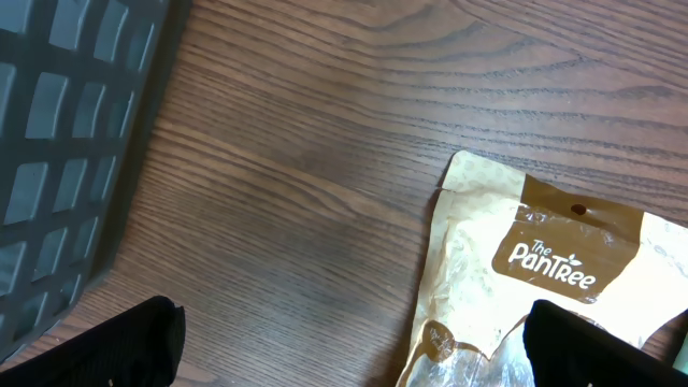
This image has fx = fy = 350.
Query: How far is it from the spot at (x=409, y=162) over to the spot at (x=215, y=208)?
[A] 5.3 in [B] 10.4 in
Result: A
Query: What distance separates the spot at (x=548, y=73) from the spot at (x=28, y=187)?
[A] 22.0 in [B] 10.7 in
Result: B
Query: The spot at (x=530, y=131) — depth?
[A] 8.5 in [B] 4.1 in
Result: A
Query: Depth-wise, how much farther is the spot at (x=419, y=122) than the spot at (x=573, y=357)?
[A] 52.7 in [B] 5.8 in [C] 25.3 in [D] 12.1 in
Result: B
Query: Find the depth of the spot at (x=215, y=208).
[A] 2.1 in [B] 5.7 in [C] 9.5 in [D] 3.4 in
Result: C
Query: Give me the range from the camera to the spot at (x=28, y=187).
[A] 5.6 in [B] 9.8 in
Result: A
